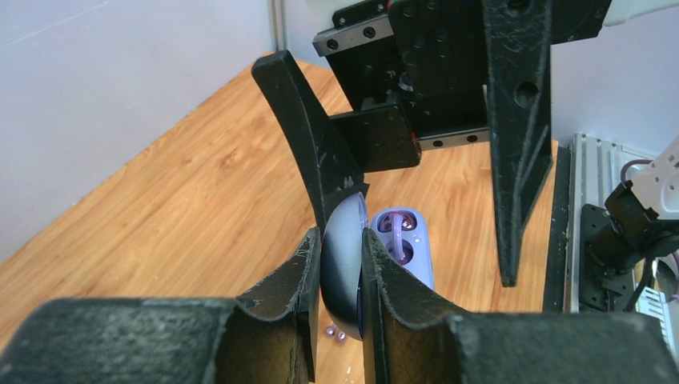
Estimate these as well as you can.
Prompt: How far back from the lens is the spot at pixel (365, 57) (meters)?
Response: Roughly 0.180m

Prompt: Is it the spot at pixel (332, 364) or the spot at pixel (149, 338) that's closer to the camera?
Response: The spot at pixel (149, 338)

Prompt: Can you tell how far the spot at pixel (380, 98) is from the camera (meters)?
Response: Roughly 0.195m

